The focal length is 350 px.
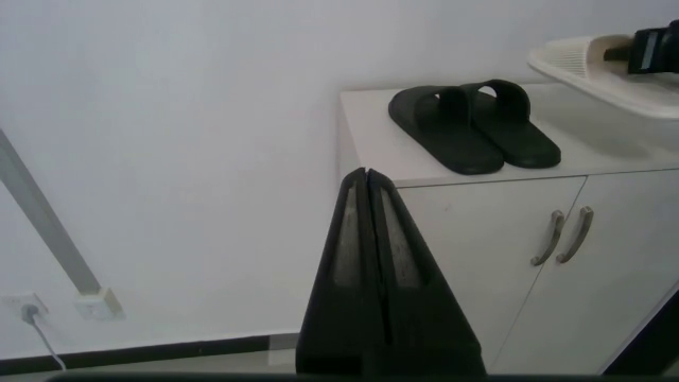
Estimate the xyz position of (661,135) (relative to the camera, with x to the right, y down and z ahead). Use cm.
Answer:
(37.3, -6.9, 39.8)

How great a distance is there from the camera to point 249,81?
486 mm

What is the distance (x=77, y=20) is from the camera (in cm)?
42.0

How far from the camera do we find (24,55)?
0.434m

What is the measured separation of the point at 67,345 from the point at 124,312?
0.181 m

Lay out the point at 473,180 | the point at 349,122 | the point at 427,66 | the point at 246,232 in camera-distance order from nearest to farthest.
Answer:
the point at 473,180
the point at 349,122
the point at 427,66
the point at 246,232

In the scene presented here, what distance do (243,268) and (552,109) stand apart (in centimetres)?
58.6

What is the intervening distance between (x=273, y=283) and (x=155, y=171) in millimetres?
324

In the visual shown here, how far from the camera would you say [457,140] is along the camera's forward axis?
1.131 ft

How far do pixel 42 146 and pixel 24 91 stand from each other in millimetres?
82

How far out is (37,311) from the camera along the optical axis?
68.9 centimetres

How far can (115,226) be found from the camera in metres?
0.594

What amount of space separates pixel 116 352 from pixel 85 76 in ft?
2.080

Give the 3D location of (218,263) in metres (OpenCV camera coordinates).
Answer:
(-0.236, 0.134, 0.672)

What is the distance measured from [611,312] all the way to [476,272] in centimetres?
26.1

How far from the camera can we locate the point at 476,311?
1.474 feet

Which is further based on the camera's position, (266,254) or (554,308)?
(266,254)

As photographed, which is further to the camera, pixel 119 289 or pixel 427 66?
pixel 119 289

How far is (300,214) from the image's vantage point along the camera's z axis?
2.065ft

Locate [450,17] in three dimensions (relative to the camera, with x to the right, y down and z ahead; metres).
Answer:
(0.153, -0.244, 0.475)

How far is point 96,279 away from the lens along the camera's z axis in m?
0.656

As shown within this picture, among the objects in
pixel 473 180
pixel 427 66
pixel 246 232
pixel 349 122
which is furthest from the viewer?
pixel 246 232

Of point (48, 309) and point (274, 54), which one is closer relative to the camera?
point (274, 54)
